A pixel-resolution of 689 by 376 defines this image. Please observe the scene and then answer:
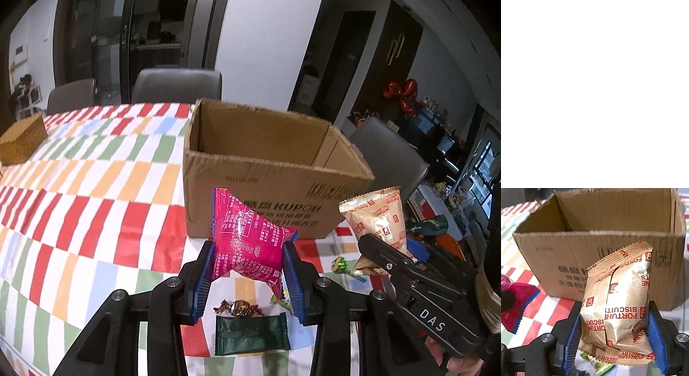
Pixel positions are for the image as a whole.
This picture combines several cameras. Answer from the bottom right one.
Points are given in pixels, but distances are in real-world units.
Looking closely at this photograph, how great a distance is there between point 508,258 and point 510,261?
2.4 cm

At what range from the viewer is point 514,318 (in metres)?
0.15

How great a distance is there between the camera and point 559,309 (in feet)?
1.02

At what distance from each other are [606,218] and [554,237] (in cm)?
15.5

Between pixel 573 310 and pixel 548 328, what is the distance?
20.0cm

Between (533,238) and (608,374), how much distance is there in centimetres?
21.1

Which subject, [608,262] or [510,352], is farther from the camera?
[608,262]

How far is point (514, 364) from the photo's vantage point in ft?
0.24

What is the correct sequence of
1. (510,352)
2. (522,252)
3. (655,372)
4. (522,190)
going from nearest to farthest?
1. (510,352)
2. (655,372)
3. (522,252)
4. (522,190)

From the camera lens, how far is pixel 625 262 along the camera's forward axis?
0.11 meters

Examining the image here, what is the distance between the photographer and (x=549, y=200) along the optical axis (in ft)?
0.97

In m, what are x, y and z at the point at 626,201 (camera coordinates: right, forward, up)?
(0.054, 0.274, 0.140)

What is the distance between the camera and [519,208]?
0.78m

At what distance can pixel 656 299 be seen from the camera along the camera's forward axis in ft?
0.77

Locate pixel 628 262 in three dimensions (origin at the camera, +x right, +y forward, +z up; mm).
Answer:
(21, 109, 13)

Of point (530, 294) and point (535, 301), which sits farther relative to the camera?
point (535, 301)

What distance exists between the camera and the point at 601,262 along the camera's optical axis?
0.13 metres

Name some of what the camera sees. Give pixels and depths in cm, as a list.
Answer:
- box (600, 245): 18.3 cm
